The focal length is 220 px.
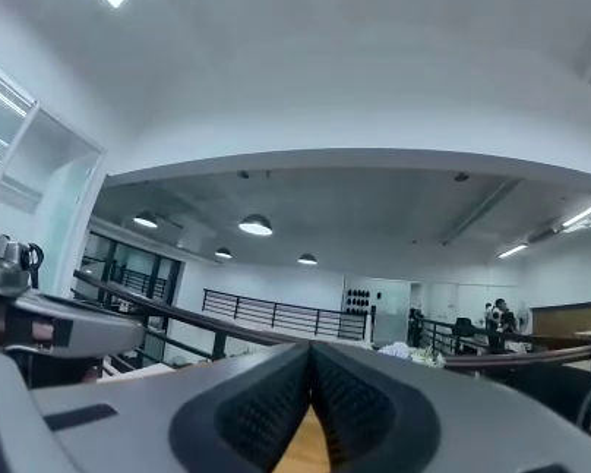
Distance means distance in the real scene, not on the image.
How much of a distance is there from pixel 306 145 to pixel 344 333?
6.054m

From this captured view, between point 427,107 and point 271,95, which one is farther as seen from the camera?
point 271,95

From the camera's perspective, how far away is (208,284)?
7620 mm

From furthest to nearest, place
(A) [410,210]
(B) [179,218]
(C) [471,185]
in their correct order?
(B) [179,218] → (A) [410,210] → (C) [471,185]

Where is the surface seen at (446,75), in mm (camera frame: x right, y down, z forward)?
(1229, -1340, 1350)

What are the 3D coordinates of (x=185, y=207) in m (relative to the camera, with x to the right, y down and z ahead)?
(-2.919, -0.764, 5.542)

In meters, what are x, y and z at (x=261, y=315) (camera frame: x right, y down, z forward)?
(-1.133, 2.568, 6.977)

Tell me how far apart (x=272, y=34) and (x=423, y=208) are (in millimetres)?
4095

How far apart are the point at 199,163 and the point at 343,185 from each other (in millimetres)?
2830

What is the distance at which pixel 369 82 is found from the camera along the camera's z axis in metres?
1.529

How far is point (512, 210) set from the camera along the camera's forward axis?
11.225 ft

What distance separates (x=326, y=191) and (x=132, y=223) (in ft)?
15.462

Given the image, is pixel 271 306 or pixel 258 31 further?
pixel 271 306

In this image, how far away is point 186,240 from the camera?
5737 millimetres

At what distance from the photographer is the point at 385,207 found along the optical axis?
175.66 inches

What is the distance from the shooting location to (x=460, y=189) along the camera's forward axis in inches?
135.29

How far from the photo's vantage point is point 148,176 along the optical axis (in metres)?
2.128

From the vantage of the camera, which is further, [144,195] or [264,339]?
[144,195]

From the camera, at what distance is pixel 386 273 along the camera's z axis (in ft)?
19.953

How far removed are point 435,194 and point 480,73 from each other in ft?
9.032

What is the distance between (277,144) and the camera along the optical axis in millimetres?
1546

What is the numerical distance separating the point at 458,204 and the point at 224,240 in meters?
6.408

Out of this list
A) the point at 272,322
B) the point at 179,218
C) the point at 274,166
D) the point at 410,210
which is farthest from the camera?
the point at 272,322
